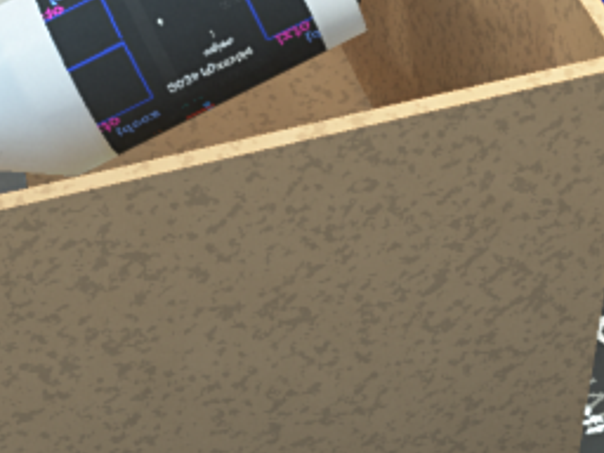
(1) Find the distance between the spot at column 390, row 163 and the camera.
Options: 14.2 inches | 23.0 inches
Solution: 23.0 inches
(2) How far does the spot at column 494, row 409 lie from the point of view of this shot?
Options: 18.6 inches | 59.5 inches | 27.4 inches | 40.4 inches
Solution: 27.4 inches
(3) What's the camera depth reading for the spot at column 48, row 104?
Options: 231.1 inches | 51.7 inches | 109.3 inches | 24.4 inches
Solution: 24.4 inches
